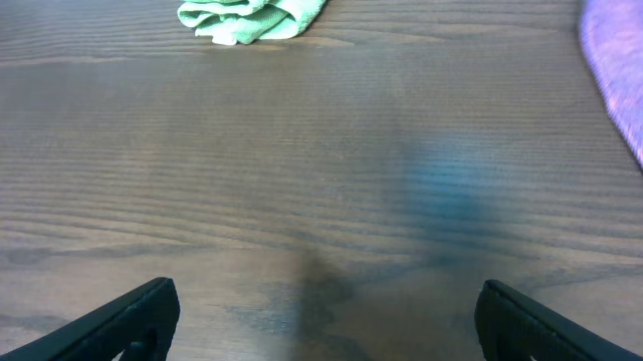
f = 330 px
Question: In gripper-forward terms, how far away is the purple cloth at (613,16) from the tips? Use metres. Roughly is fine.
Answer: 0.21 m

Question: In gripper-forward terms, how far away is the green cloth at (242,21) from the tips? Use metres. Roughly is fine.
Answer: 0.25 m

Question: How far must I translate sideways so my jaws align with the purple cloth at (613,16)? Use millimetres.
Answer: 222 mm right

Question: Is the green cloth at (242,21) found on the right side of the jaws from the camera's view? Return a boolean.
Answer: false

